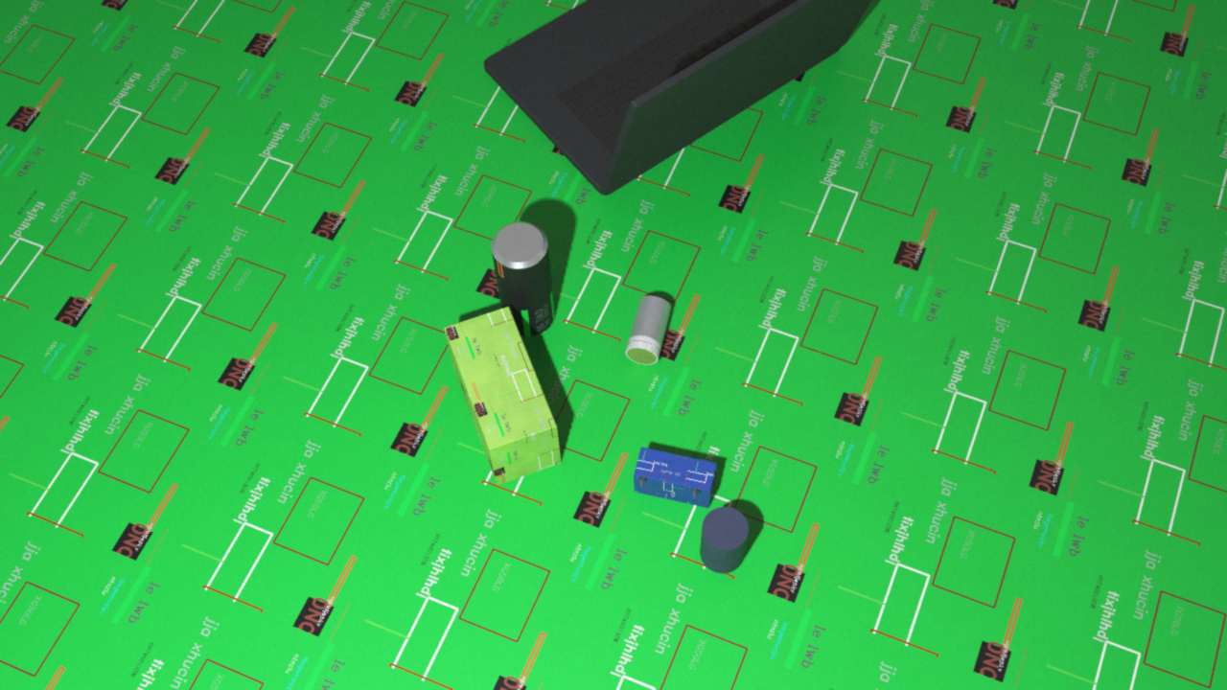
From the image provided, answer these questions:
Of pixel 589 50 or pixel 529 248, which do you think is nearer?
pixel 529 248

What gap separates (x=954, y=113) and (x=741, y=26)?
0.847ft

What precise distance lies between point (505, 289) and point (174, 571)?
0.40 metres

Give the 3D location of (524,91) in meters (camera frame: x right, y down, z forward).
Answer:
(-0.098, -0.280, 1.589)

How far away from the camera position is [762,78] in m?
1.52

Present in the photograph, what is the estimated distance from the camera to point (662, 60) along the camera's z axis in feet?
5.27

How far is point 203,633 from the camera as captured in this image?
4.256 ft

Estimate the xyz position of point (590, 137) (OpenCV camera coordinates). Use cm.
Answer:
(-2.5, -22.5, 155.5)

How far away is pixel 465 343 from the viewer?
135.1 cm

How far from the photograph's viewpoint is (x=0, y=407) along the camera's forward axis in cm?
141.7

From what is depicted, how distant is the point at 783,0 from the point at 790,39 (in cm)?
21.0

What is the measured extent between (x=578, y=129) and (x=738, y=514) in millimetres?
497

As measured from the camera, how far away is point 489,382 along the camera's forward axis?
4.363 feet

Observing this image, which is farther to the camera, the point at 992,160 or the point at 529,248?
the point at 992,160

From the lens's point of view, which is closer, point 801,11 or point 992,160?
point 801,11

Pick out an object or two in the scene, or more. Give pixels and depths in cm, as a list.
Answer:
- box (675, 477): 132.2 cm
- laptop (643, 49): 161.4 cm

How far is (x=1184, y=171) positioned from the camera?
5.028 feet

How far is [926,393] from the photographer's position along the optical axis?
1405 millimetres
